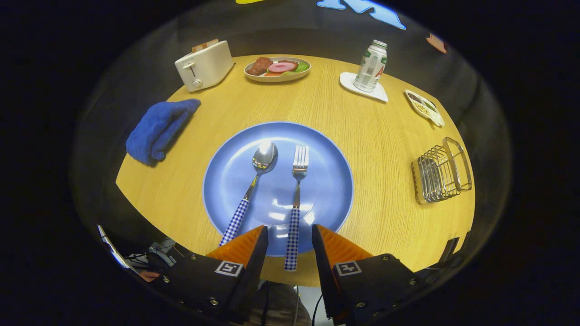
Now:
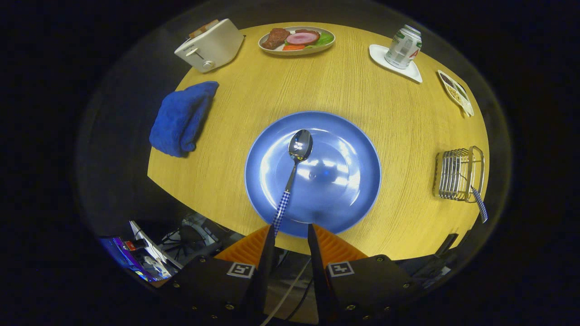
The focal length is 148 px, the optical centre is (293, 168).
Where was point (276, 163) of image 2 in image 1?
[238, 174]
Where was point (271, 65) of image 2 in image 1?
[250, 90]
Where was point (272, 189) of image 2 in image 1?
[231, 202]
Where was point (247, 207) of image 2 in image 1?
[205, 223]
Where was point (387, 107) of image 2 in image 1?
[354, 123]
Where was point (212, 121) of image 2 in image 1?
[186, 134]
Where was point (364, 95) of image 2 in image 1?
[332, 115]
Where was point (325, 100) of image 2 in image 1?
[294, 119]
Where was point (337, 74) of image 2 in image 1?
[308, 98]
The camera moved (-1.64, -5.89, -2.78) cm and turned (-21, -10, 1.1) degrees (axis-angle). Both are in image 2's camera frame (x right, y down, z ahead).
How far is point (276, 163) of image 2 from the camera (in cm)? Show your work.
In image 1: (238, 174)
Lens distortion: small
Corrected for the turn = (238, 174) rotated by (21, 10, -1.1) degrees = (264, 120)
Shift in y = 120 - 163 = -43 px
Pixels from centre = 120 - 168 = -48 px
Depth = (focal length * move down - pixels from centre * move ahead) / shift = (148 * (-5.89) - (-48) * (-2.78)) / (-43) = (-871.72 - 133.44) / (-43) = -1005.16 / (-43) = 23.4 cm
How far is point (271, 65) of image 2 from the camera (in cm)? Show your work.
In image 1: (250, 90)
Lens distortion: too large to triangulate
Depth by eye ~ 26.6 cm
